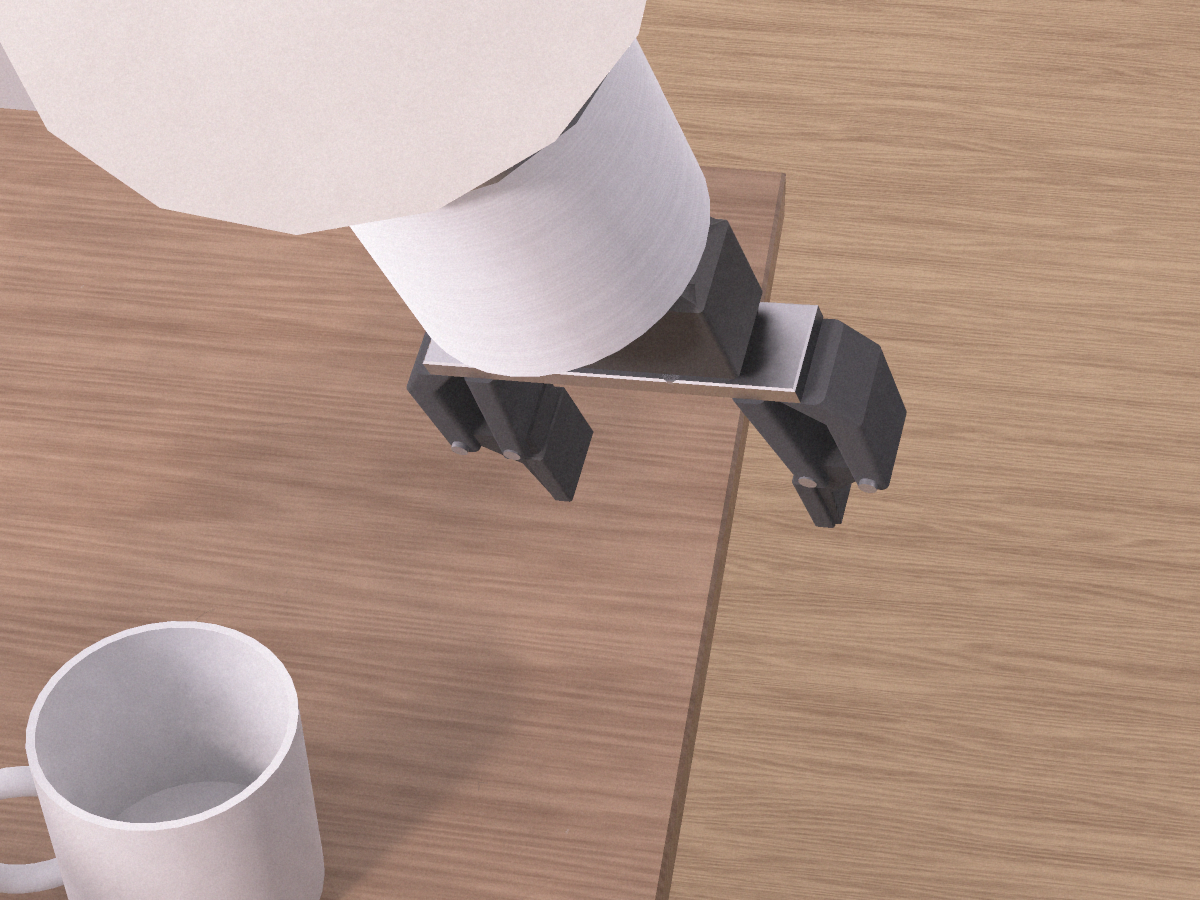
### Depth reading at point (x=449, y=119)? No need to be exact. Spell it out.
three hundred eighty-nine millimetres

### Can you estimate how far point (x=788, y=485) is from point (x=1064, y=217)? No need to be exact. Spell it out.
five hundred ten millimetres

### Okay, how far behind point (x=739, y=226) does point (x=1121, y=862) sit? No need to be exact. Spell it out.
seven hundred ninety-nine millimetres

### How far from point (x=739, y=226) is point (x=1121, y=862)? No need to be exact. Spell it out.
nine hundred seventy-seven millimetres

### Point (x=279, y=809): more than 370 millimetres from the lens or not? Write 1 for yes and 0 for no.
1

